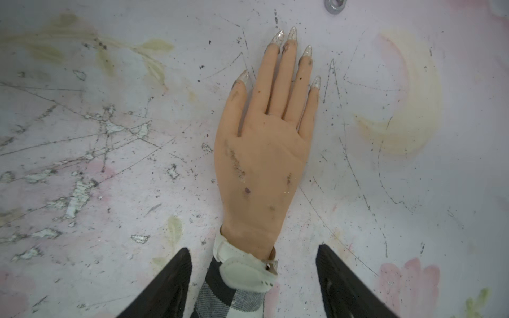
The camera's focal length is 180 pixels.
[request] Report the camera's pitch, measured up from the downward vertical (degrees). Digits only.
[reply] 13
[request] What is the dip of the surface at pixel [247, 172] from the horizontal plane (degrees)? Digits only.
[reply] 13
